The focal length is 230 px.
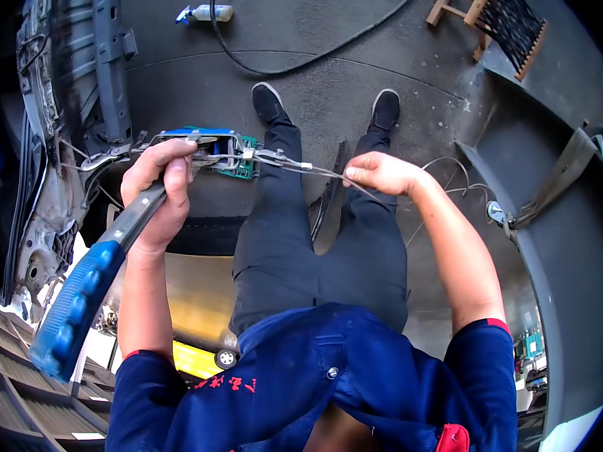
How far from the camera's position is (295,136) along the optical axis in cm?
82.4

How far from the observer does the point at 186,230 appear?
1471 mm

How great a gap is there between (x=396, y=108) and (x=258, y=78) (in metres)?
0.567

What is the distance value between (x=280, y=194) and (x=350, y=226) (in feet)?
0.700

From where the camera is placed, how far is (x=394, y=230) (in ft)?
1.964

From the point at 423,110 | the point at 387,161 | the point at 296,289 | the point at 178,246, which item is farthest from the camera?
the point at 178,246

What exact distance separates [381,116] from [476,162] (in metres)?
0.428

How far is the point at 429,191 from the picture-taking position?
0.325 metres

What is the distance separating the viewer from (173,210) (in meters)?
0.207

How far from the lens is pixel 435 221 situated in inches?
12.44

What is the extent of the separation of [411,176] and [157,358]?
477 millimetres

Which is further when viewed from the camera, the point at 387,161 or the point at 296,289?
the point at 296,289

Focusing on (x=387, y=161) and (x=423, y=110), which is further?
(x=423, y=110)

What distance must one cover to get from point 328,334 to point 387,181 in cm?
26.7

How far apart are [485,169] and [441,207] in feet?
2.127

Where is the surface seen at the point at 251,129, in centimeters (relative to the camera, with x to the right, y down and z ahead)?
(-23.7, -45.9, 101.5)

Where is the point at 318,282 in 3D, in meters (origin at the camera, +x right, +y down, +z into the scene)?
(0.036, 0.115, 0.462)

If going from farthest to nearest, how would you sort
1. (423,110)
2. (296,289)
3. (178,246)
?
(178,246), (423,110), (296,289)

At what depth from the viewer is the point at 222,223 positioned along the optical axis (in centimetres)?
146.8

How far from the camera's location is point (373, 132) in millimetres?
821

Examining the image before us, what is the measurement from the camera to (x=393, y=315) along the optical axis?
463mm

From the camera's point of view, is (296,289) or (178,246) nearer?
(296,289)

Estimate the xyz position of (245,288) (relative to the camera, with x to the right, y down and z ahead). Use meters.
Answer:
(-0.124, 0.139, 0.489)
